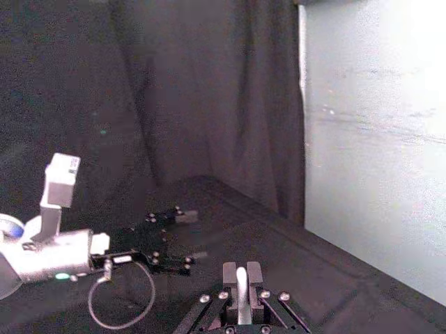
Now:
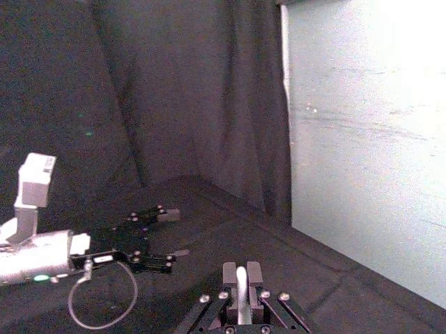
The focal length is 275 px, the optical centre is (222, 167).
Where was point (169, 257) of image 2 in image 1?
[188, 259]
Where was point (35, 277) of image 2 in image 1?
[56, 276]
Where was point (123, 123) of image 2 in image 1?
[139, 122]
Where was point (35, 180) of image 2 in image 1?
[60, 181]
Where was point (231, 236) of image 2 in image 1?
[246, 238]
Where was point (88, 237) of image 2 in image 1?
[108, 237]
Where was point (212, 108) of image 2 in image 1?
[227, 108]
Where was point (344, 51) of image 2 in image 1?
[364, 51]
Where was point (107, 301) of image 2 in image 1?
[126, 301]
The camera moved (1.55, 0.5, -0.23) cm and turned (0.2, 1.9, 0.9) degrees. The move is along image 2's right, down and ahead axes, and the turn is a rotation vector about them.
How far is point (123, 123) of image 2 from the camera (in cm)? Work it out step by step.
In image 1: (139, 122)
Lens distortion: small
Without the rotation = (139, 122) rotated by (-0.2, -1.9, -0.9) degrees = (128, 124)
Shift in x = 128 - 123 = 5 px, too small to triangulate
Depth ≈ 77.6 cm
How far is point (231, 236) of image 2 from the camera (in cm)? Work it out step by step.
In image 1: (246, 238)
Lens distortion: small
Without the rotation = (246, 238) rotated by (-0.2, -1.9, -0.9) degrees = (238, 239)
Shift in x = 238 - 231 = 7 px, too small to triangulate
Depth ≈ 56.2 cm
